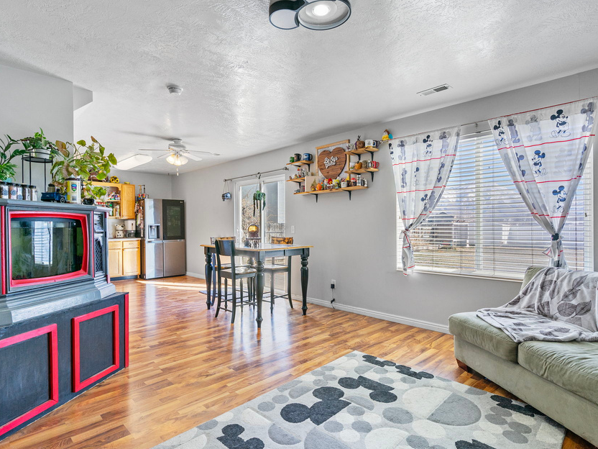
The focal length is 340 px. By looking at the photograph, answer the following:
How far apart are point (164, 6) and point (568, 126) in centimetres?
325

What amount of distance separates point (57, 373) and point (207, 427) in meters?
1.04

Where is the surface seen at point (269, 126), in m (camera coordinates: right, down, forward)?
(-0.39, -1.27, 4.44)

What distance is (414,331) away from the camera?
380 centimetres

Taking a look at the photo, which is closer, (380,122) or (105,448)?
(105,448)

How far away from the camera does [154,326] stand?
4.00 meters

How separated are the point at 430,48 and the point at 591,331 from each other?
2.27 meters

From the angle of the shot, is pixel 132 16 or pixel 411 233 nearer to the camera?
pixel 132 16

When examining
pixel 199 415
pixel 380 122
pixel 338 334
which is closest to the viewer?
pixel 199 415

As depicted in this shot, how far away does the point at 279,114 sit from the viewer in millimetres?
3976

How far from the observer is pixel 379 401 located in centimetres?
226

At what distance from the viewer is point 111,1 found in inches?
77.8

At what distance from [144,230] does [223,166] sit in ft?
7.88

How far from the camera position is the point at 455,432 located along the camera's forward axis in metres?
1.93

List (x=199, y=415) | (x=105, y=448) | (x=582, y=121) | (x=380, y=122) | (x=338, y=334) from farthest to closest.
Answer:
(x=380, y=122) > (x=338, y=334) > (x=582, y=121) > (x=199, y=415) > (x=105, y=448)

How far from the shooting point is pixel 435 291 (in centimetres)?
382

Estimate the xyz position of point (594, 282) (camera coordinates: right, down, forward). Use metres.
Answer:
(2.13, 0.42, 2.47)

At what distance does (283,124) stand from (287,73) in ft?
4.76

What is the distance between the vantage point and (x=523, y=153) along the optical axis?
3.17m

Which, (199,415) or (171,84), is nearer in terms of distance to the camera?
(199,415)

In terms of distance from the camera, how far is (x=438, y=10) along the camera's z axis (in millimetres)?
2093

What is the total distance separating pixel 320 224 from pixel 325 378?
2739 mm

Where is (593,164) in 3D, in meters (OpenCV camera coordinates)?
(2.45, -0.50, 2.88)
